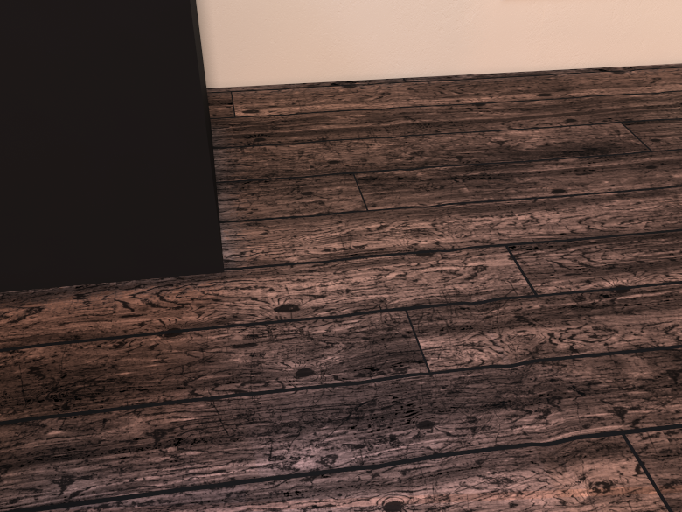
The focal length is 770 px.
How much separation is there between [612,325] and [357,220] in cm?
68

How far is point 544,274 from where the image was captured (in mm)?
1787

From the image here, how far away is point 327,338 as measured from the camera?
1601 millimetres

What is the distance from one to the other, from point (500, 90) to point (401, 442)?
1642mm

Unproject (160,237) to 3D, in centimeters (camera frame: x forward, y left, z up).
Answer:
(169, 39, 4)

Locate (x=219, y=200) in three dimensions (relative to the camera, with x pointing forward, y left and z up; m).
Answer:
(2.05, 0.32, 0.14)

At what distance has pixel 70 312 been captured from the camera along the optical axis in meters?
1.66

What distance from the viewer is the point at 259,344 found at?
1585 mm

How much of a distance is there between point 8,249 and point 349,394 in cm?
79

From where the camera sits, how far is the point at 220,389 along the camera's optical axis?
4.86 feet

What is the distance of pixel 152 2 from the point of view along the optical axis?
1375 mm

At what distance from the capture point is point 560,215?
2000 millimetres

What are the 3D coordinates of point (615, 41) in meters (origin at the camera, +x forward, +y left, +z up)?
(2.81, -1.00, 0.78)

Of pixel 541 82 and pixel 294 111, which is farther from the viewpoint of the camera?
pixel 541 82

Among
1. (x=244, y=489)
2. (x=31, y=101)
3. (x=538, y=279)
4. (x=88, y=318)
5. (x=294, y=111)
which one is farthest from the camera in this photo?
(x=294, y=111)

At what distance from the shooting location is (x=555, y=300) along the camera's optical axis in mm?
1706

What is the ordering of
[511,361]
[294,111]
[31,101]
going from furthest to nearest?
1. [294,111]
2. [511,361]
3. [31,101]

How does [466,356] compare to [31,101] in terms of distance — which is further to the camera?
[466,356]

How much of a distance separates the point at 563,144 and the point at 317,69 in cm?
89

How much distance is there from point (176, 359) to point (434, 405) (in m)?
0.52

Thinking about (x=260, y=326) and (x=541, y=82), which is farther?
(x=541, y=82)

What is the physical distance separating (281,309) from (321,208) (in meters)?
0.42

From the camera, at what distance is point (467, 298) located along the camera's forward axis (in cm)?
171
